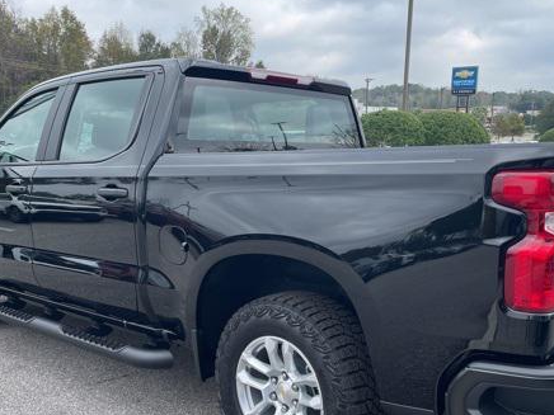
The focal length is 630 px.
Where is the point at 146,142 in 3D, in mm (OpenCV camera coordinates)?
(-677, -336, 3341)

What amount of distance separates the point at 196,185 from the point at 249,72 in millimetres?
1025

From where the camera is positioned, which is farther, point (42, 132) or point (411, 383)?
point (42, 132)

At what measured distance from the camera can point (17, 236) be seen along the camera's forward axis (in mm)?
4141

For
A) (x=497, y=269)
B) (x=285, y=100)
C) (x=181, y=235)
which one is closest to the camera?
(x=497, y=269)

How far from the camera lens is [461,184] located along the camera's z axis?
7.18ft

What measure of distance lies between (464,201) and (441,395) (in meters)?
0.74

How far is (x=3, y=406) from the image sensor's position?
12.1 ft

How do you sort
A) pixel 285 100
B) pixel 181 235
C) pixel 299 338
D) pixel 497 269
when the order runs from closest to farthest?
1. pixel 497 269
2. pixel 299 338
3. pixel 181 235
4. pixel 285 100

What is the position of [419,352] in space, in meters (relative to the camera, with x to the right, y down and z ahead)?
(0.53, 0.54, 2.31)

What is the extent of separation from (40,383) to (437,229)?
116 inches

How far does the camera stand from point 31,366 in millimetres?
4380

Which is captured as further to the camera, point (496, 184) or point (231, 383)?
point (231, 383)

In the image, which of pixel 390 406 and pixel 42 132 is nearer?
pixel 390 406

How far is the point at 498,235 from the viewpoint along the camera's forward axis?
2107 mm

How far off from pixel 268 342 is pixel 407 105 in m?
24.5

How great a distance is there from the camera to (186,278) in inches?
121

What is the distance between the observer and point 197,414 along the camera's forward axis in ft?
11.7

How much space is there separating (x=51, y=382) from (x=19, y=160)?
146 cm

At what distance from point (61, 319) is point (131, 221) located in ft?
4.56

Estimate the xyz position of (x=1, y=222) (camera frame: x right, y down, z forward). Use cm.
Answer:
(-183, 10, 427)

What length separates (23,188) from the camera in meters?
4.03

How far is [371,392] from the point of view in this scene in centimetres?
254
